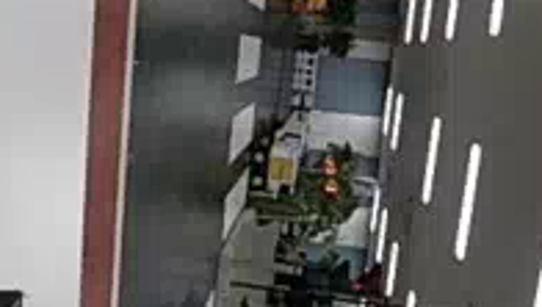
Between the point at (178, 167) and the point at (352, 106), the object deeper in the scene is the point at (352, 106).
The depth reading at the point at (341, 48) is 10.92 m.
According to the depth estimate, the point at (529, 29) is 5.09 m from the camera.
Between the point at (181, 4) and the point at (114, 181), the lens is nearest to the point at (114, 181).
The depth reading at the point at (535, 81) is 4.84 m.
